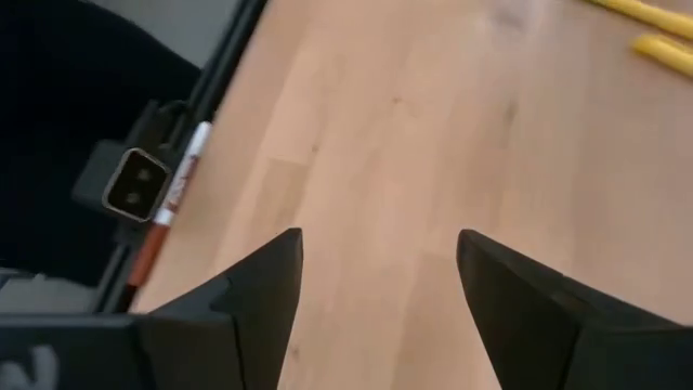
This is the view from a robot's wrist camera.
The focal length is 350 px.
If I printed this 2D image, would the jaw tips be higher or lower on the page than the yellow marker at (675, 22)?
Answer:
The jaw tips are lower in the 2D image.
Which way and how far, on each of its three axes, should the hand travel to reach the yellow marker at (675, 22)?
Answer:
To touch the yellow marker at (675, 22), the robot must shift its gripper 9.6 inches to the right, 3.3 inches up and 7.8 inches forward.
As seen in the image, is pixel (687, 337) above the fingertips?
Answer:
No.
